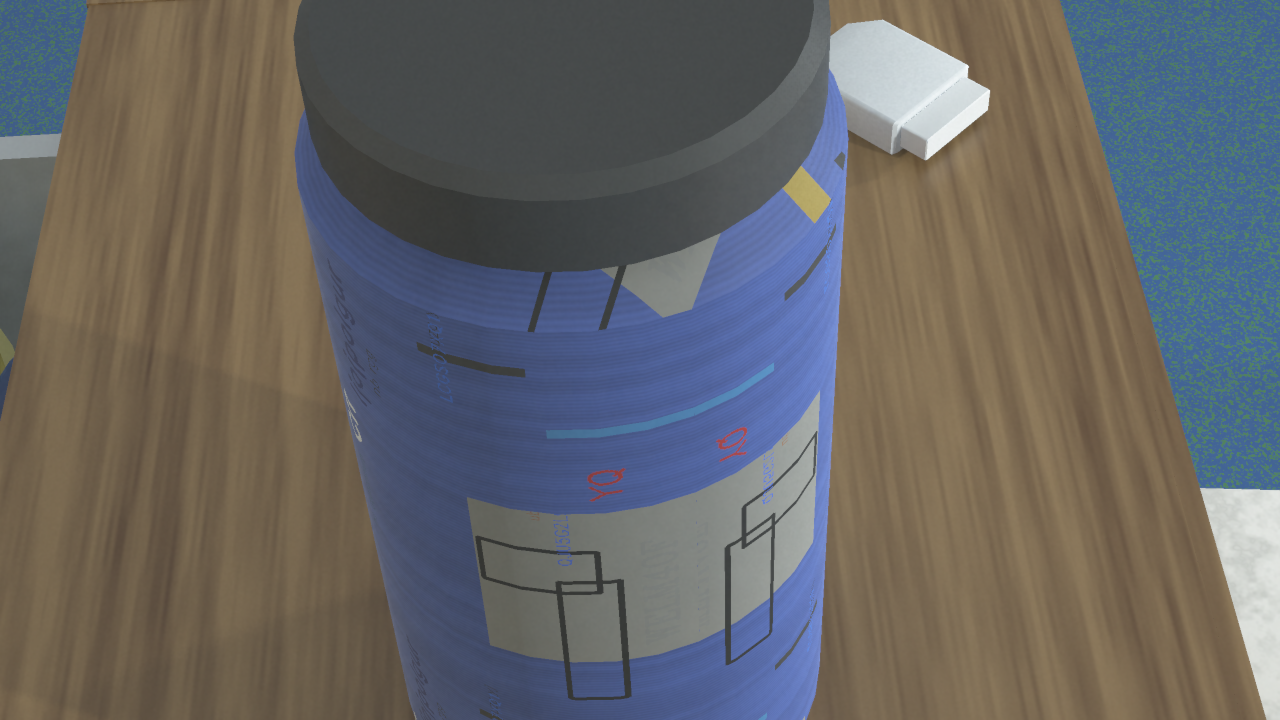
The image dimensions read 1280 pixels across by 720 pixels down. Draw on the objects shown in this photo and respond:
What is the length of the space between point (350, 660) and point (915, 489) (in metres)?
0.10

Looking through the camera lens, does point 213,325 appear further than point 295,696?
Yes

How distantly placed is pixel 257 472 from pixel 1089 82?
170.3cm

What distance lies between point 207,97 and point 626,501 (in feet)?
0.74

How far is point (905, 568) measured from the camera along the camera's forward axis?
1.182ft

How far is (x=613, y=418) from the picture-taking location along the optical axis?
24.6cm

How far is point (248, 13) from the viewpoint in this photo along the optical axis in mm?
470

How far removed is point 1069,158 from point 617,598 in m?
0.20

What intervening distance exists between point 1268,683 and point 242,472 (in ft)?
1.24

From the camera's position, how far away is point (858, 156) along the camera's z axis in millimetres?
431

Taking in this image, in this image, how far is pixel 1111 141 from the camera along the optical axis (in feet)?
6.32

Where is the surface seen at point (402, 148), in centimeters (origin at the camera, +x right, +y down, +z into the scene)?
(-2.6, -2.3, 22.6)

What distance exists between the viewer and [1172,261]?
1.82 meters

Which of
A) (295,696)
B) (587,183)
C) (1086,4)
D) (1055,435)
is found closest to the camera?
(587,183)

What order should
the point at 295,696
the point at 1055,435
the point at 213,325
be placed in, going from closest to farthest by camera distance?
1. the point at 295,696
2. the point at 1055,435
3. the point at 213,325

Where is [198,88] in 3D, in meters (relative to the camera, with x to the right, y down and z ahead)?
(-0.097, -0.060, 0.453)

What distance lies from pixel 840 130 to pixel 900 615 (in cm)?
12.5

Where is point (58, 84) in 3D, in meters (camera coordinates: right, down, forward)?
(-0.574, -0.272, 2.033)

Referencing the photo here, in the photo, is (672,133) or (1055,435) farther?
(1055,435)

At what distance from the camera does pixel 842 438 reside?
1.248 ft

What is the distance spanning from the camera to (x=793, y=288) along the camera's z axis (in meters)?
0.25

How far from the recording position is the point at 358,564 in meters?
0.36

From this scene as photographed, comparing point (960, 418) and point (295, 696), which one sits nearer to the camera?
point (295, 696)
